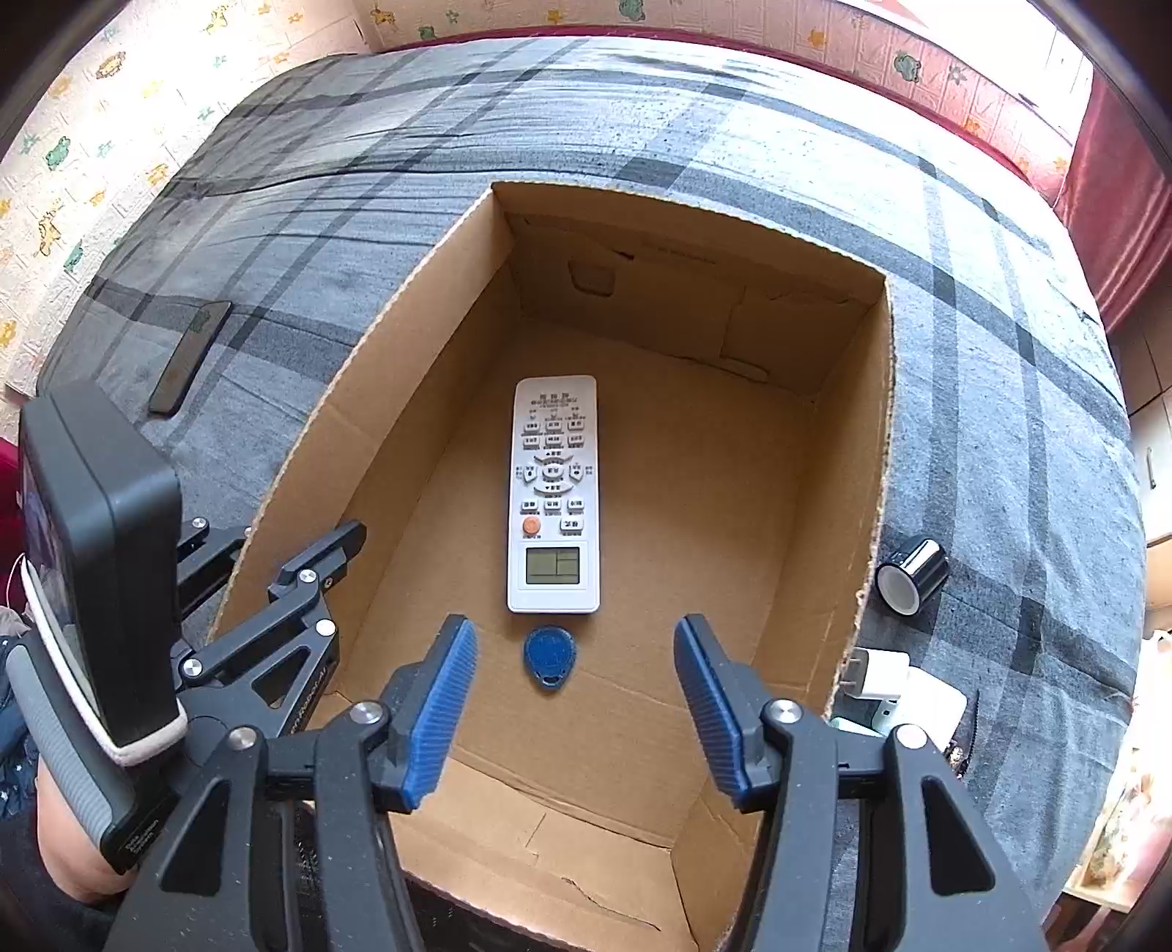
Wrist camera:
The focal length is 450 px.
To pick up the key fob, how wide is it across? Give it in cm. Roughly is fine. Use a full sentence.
The key fob is roughly 3 cm across.
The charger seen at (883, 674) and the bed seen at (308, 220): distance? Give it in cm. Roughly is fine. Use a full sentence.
As the crow flies, the charger to the bed is 69 cm.
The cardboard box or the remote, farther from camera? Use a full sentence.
Comparing how far the cardboard box and the remote are from the camera, the farther is the remote.
